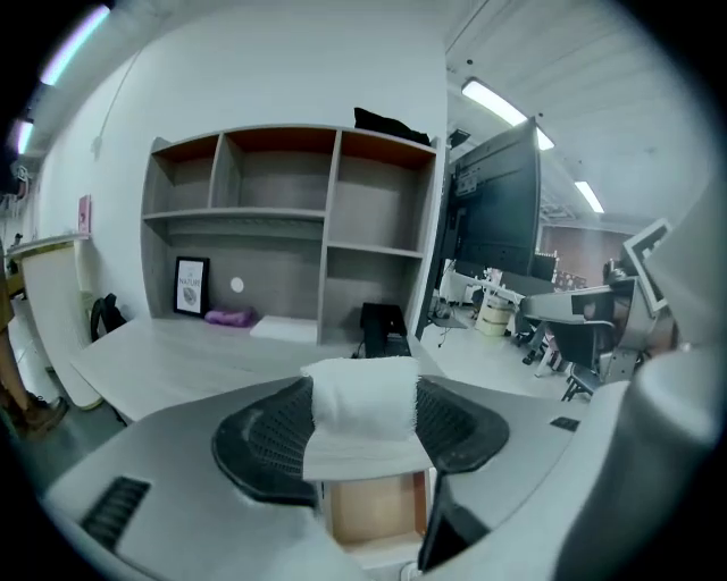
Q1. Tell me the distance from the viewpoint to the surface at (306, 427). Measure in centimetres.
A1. Roughly 7.7 cm from the viewpoint.

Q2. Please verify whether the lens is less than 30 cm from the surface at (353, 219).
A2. No

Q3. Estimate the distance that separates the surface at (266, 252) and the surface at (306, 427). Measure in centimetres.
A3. 53.2 cm or so.

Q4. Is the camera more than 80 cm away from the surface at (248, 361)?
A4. No

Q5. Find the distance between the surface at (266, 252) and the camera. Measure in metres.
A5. That's 0.492 m.

